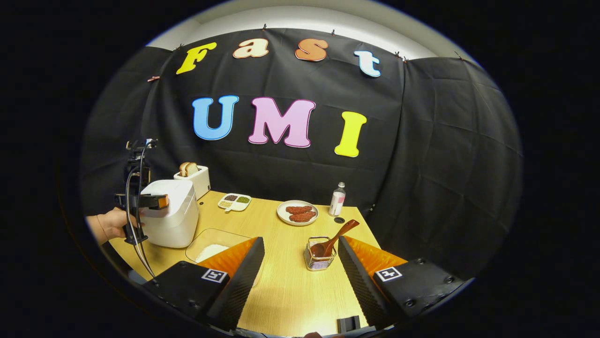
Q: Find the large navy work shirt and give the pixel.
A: Can't see any large navy work shirt.
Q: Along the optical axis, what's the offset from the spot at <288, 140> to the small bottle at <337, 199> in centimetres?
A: -15.4
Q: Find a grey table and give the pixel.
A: Not in the image.
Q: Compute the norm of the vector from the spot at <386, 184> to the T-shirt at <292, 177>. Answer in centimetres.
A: No T-shirt in this image.
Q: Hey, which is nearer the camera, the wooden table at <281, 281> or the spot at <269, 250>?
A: wooden table at <281, 281>
